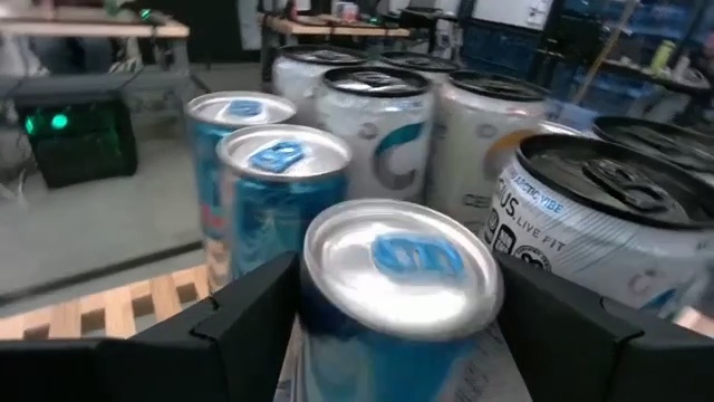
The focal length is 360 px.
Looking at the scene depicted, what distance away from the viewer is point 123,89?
7.287 ft

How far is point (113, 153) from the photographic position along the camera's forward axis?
2.155m

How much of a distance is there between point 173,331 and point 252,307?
0.048 ft

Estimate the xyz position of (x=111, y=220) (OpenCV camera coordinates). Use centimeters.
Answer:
(-127.9, 8.4, 183.7)

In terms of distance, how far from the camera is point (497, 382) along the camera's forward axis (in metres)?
0.125

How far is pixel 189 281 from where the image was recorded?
0.256 metres

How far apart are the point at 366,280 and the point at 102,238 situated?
2.046m

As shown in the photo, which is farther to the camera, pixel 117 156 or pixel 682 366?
pixel 117 156

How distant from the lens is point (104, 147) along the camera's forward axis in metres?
2.125

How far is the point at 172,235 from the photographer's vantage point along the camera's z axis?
5.856ft

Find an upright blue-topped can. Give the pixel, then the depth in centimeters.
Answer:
(398, 293), 8.7 centimeters

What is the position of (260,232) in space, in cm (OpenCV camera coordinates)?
(-3.7, 1.1, 13.5)

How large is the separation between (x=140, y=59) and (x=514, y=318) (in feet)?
10.171

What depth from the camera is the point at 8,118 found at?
2024 millimetres

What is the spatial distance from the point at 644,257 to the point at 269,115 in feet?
0.512

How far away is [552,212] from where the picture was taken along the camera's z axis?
10.2 cm

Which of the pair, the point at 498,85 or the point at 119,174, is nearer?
the point at 498,85

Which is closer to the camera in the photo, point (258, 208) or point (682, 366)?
point (682, 366)
